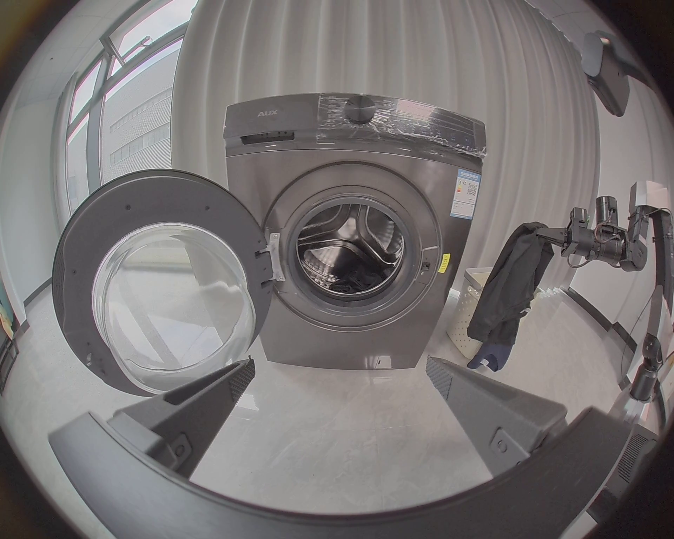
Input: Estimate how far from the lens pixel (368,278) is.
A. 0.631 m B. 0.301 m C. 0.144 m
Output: A
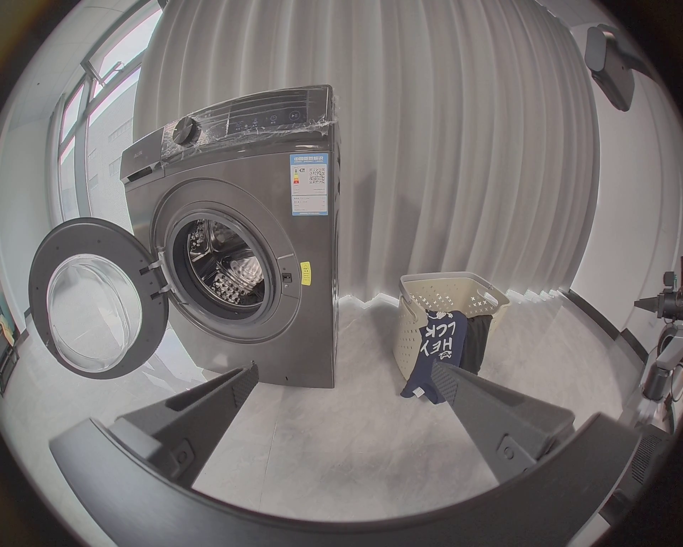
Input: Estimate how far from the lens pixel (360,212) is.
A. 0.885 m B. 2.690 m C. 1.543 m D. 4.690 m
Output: A
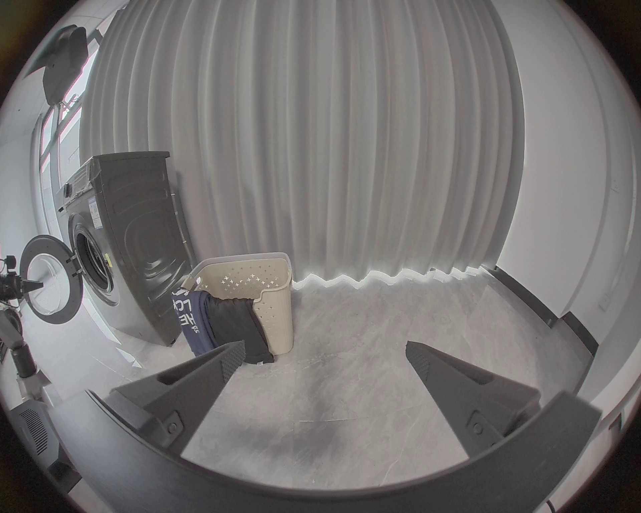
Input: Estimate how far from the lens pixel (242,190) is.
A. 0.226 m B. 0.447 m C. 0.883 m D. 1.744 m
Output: C
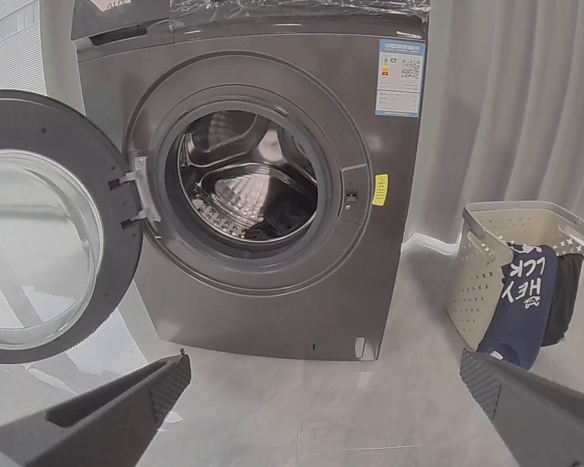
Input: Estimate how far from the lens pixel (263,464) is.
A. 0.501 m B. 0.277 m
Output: A
